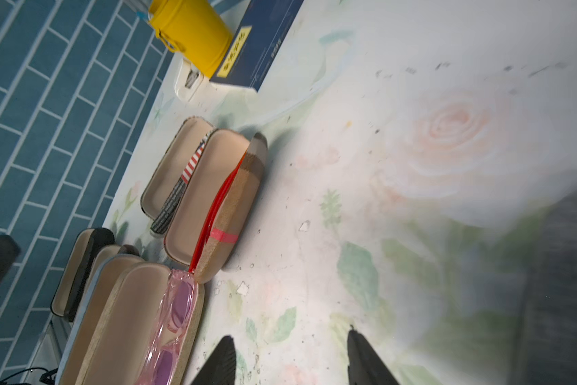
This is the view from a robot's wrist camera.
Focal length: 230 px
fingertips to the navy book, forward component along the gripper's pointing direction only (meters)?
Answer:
0.394
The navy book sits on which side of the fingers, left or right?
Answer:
left
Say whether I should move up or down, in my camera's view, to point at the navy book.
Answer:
up
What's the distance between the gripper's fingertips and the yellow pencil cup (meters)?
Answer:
0.449
